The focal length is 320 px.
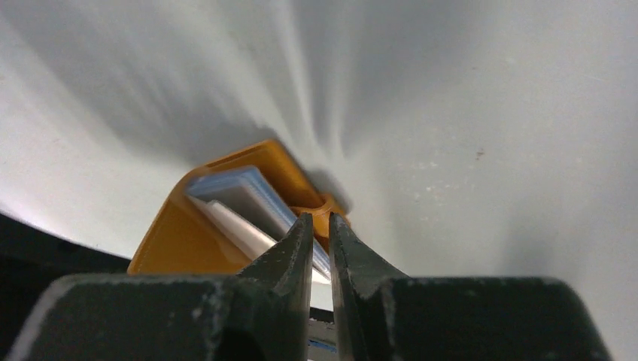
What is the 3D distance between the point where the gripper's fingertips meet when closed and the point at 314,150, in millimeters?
33

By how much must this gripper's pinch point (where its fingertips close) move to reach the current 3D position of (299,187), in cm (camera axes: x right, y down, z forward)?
(-1.1, -1.4, 1.8)

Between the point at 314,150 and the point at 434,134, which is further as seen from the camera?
the point at 314,150

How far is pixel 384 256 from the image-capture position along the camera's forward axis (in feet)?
0.647

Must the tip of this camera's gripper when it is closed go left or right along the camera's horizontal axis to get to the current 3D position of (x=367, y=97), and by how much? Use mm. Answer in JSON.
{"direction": "right", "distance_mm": 18}

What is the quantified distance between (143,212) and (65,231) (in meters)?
0.204

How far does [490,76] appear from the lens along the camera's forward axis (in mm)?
105

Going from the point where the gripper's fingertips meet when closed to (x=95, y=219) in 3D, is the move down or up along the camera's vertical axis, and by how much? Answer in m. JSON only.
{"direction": "down", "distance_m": 0.022}

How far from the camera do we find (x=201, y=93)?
154 millimetres

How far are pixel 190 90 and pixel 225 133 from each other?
2.6cm

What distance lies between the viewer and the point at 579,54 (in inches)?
3.64

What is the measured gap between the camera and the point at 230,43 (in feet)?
0.423

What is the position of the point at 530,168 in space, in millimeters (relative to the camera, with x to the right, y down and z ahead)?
(80, -5, 123)

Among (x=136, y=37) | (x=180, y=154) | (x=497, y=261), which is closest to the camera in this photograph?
(x=136, y=37)

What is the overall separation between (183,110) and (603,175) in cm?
18.3

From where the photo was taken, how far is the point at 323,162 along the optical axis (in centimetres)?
15.8

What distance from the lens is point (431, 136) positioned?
0.419 feet

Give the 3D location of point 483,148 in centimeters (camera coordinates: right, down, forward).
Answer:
(6.2, -1.3, 12.4)

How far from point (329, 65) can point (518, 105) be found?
0.220 ft

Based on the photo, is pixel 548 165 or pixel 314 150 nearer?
pixel 548 165

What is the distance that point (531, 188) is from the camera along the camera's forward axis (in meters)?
0.129

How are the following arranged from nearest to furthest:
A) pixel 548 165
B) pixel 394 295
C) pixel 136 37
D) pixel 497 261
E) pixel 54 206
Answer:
pixel 394 295
pixel 548 165
pixel 136 37
pixel 497 261
pixel 54 206

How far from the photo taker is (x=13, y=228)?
15.1 cm

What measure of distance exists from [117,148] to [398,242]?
0.191m

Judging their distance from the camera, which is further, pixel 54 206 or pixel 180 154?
pixel 54 206

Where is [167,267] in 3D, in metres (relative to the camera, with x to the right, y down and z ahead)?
(-0.075, 0.042, 0.157)

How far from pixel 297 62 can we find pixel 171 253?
0.111 meters
